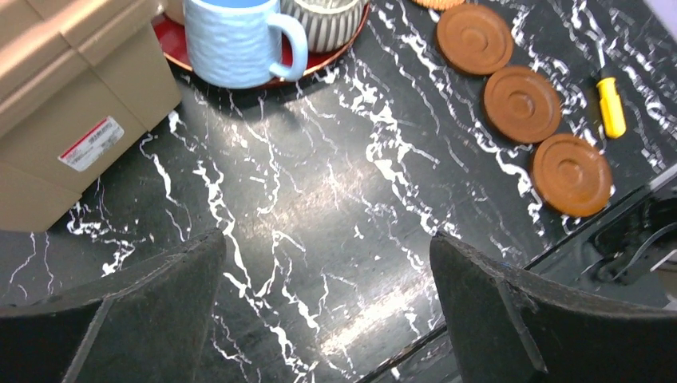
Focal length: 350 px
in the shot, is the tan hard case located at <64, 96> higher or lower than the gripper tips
Higher.
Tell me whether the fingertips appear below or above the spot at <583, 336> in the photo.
Above.
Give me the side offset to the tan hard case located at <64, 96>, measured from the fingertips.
Left 19.0 cm.
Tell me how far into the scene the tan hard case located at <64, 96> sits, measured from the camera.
About 24.5 cm.
